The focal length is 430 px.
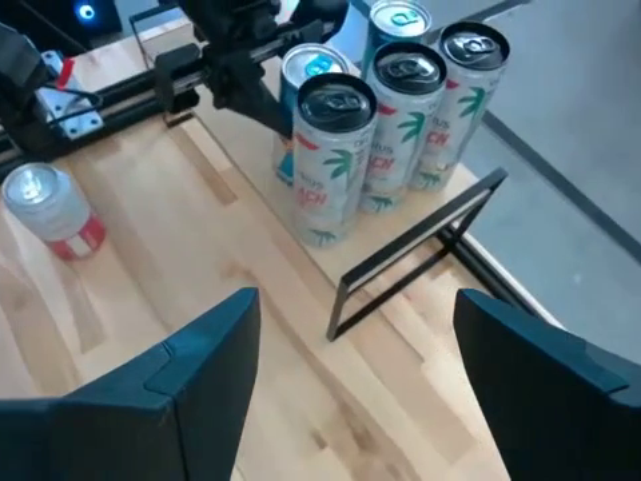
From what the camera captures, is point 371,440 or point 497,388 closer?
point 497,388

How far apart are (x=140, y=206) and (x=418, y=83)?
1.417ft

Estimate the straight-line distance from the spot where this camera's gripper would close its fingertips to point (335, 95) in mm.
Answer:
214

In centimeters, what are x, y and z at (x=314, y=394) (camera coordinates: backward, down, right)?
(-48.6, 17.1, -0.7)

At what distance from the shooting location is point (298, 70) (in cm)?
34.0

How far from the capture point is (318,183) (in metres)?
0.319

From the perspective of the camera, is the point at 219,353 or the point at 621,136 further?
the point at 621,136

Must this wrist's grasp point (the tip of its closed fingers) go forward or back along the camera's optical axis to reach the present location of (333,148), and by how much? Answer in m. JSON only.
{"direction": "forward", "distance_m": 0.176}

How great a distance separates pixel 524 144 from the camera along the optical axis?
1.838 m

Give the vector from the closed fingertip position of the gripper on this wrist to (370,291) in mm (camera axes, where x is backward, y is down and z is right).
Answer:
(-440, 46, 51)

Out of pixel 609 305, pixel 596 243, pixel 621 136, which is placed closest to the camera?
pixel 609 305

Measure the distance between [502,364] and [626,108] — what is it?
2.434 meters

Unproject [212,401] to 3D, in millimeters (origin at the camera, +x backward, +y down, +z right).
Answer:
(-72, 27, -18)

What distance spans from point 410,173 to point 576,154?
1.783m

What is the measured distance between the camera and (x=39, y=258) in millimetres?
548

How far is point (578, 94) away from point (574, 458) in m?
2.386

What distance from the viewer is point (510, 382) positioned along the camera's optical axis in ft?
0.267

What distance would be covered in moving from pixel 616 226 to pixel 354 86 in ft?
5.760

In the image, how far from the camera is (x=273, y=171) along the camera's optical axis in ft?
1.474

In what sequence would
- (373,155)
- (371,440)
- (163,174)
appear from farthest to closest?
(163,174) → (371,440) → (373,155)

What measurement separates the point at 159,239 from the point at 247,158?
0.638ft

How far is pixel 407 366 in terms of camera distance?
1.660 feet

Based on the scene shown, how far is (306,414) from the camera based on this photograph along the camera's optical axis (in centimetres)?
47.6

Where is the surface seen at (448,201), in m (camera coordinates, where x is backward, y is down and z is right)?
(-0.441, -0.040, 0.130)

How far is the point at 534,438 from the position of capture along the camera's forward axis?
7.5 centimetres

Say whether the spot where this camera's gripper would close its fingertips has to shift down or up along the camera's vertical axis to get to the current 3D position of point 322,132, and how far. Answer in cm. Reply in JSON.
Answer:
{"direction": "up", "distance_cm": 8.6}
